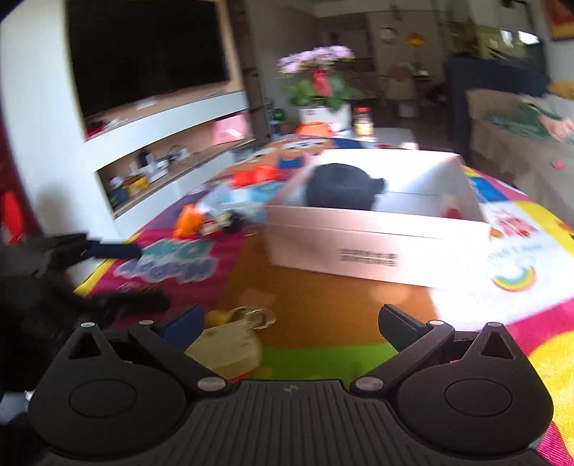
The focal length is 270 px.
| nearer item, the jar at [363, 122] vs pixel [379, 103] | The jar at [363, 122] |
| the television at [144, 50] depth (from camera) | 1.38 m |
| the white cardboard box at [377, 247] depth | 0.21 m |
